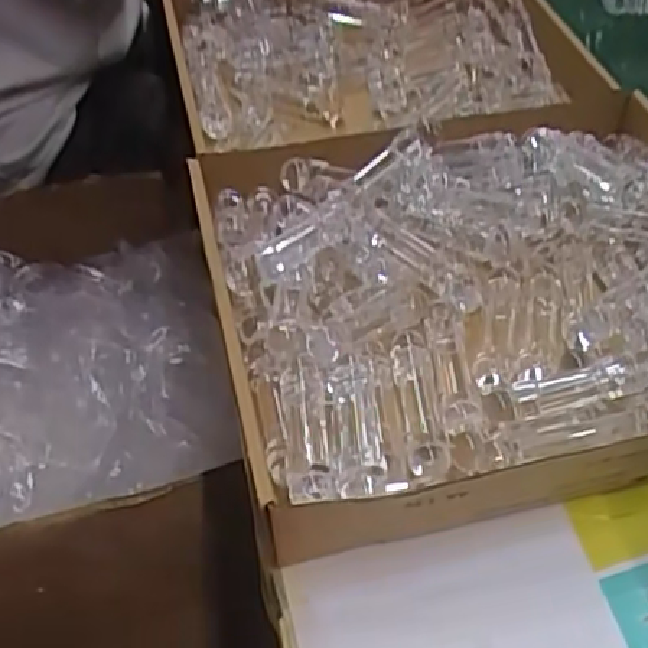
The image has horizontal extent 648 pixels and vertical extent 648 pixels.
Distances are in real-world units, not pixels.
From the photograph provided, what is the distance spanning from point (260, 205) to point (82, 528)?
23.9 cm

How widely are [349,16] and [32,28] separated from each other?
31.9 centimetres

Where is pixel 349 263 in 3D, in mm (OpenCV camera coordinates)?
(16, -36, 504)

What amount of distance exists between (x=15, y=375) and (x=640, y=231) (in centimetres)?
53.6

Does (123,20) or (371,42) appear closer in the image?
(371,42)

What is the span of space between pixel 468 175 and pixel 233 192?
149 millimetres

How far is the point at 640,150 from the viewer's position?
570 millimetres

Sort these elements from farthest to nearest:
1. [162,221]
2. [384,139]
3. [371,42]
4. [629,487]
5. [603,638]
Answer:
[162,221], [371,42], [384,139], [629,487], [603,638]

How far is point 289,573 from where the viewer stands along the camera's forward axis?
403 mm

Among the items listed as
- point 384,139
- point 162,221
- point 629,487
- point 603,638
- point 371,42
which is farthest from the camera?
point 162,221

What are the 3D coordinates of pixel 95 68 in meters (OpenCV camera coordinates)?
(-0.248, -0.279, 0.946)

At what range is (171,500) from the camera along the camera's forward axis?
55.7 cm

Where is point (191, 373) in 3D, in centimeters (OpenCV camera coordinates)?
(-11.1, 4.1, 71.3)

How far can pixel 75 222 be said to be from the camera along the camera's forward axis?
0.843 m

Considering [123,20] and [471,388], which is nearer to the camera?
[471,388]

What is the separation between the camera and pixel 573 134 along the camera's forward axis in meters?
0.558

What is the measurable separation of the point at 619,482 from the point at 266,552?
0.177 meters

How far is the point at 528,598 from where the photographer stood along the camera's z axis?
388 millimetres

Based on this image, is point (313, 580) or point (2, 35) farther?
point (2, 35)

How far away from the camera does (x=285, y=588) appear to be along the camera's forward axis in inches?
15.69

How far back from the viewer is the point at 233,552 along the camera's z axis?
57.2 centimetres

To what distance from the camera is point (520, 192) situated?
52.6 cm

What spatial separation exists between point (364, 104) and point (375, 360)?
27.8cm
